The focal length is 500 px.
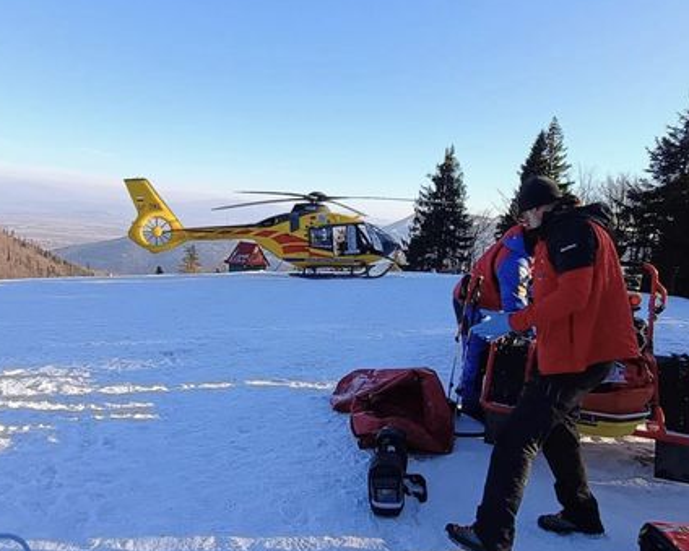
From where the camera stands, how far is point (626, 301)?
2.48 metres

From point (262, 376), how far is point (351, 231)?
12.0 meters

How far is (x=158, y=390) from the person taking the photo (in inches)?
199

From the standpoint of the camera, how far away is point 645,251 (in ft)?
90.3

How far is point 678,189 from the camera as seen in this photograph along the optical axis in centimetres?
2415

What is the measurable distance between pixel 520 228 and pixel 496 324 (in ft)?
2.81

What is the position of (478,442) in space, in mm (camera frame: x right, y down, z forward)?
(1035, 1290, 3912)

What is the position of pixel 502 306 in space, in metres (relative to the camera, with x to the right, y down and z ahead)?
(1.24, 0.24, 3.96)

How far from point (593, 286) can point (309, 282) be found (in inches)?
545

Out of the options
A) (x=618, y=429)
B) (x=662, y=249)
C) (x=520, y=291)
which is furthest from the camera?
(x=662, y=249)

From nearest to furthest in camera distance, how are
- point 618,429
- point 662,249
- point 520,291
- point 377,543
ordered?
point 377,543 → point 618,429 → point 520,291 → point 662,249

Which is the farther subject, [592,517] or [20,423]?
[20,423]

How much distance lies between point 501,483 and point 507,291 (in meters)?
1.70

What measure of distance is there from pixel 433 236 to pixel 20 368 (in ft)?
97.7

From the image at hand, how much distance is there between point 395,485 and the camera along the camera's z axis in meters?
2.85

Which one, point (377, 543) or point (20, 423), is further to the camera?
point (20, 423)

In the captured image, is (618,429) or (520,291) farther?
(520,291)

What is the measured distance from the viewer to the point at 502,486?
2508mm

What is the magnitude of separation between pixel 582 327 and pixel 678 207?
2641cm

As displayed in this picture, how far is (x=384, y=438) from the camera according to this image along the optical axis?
326 centimetres

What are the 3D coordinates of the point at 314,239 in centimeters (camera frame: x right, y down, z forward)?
(-104, -125, 1745)

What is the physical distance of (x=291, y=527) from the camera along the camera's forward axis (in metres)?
2.78

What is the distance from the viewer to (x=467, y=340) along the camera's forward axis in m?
4.31
